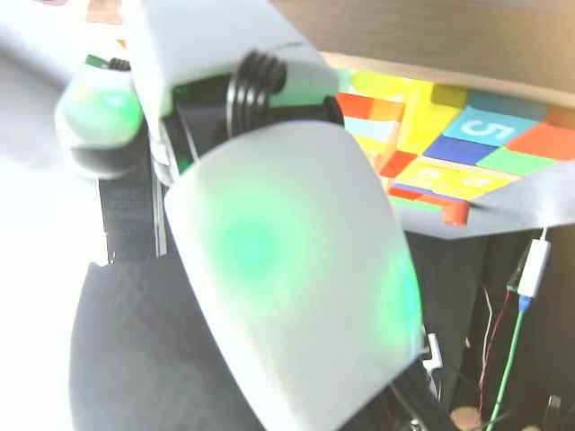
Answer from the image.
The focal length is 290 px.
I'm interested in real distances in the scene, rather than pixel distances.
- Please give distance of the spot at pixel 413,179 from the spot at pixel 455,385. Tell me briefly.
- 935 mm
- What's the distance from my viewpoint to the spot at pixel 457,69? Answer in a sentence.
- I'd say 95 mm.
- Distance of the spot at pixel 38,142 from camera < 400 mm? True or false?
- True.
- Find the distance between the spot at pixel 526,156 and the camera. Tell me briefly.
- Roughly 129 mm from the viewpoint.
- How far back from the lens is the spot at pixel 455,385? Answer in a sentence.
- I'd estimate 859 mm.
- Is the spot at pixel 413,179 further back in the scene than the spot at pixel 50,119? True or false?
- False.
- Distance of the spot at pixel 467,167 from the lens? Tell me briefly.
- Looks like 160 mm.
